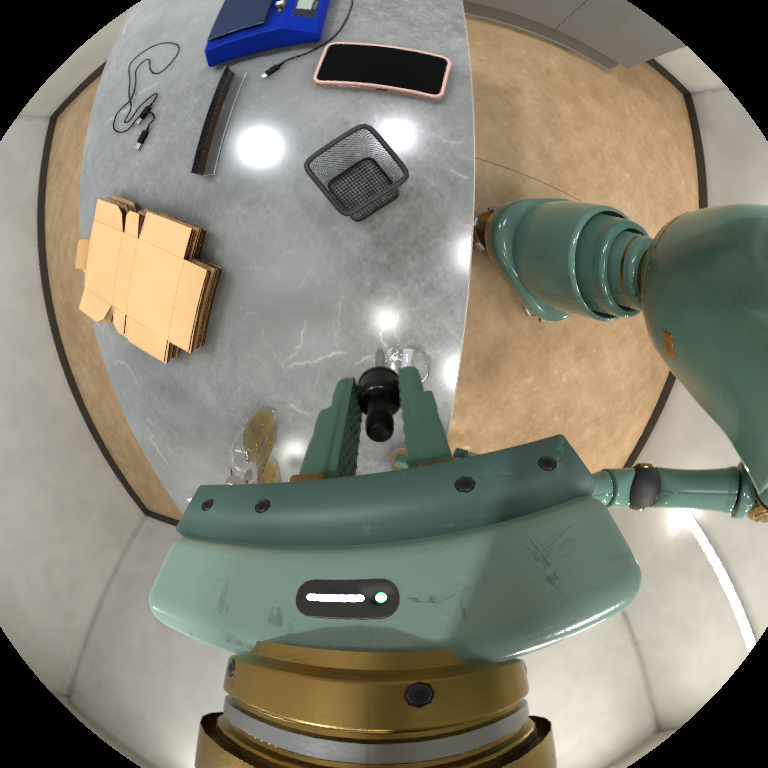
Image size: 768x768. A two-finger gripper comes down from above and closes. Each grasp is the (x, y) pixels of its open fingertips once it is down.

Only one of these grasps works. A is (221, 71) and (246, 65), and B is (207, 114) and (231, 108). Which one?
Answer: B

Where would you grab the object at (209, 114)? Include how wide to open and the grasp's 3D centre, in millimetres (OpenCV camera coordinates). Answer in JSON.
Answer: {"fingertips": [[198, 129], [236, 104]], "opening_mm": 62, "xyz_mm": [-214, -343, 181]}

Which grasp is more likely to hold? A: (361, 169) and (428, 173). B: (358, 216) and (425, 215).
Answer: A

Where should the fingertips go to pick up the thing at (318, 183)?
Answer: [[319, 203], [399, 151]]

